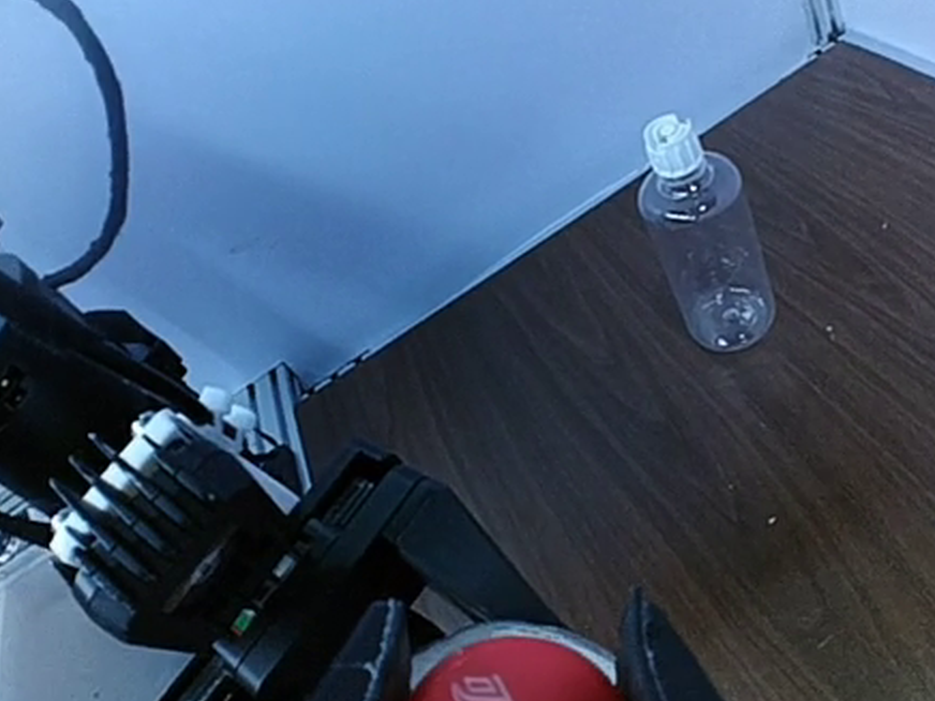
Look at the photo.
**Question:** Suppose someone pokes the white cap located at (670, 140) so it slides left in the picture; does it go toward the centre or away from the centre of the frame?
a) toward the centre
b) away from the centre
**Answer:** a

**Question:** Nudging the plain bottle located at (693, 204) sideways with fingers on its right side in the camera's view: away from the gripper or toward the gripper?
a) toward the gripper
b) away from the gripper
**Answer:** a

